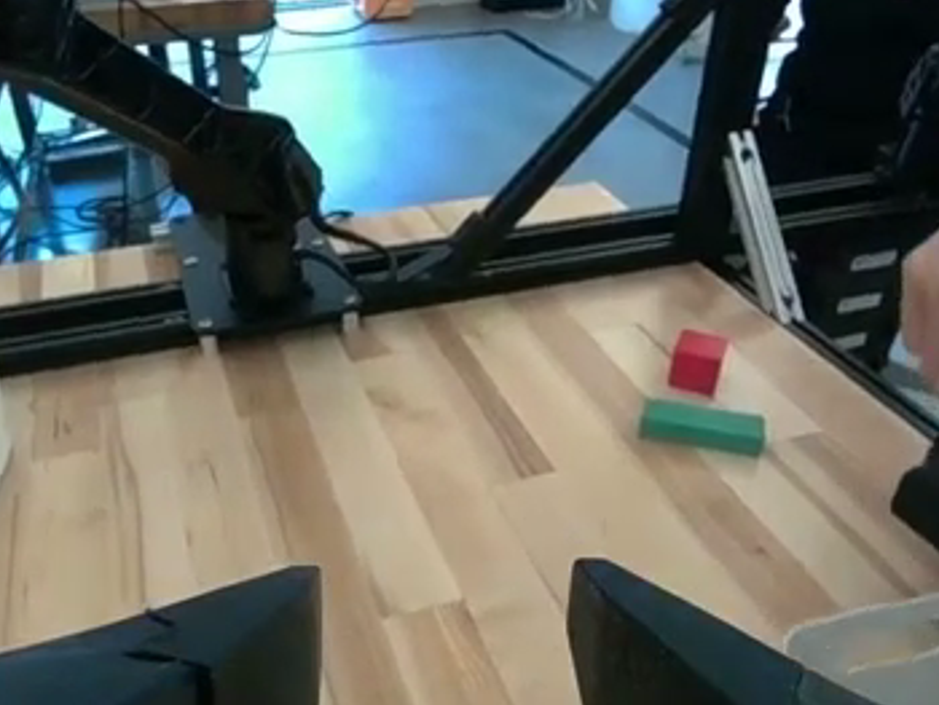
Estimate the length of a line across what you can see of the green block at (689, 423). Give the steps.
True size ~ 7.3 cm
Edges: (641, 416), (763, 436)
Size in pixels = sqrt((763 - 641)**2 + (436 - 416)**2) = 124 px
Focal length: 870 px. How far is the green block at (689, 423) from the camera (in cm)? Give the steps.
Distance = focal length * true size / size in pixels = 870 * 7.3 / 124 = 51.2 cm
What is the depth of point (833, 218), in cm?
75.1
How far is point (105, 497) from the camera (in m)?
0.520
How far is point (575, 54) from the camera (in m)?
4.024
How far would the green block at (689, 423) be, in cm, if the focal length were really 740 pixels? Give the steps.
Distance = focal length * true size / size in pixels = 740 * 7.3 / 124 = 43.6 cm
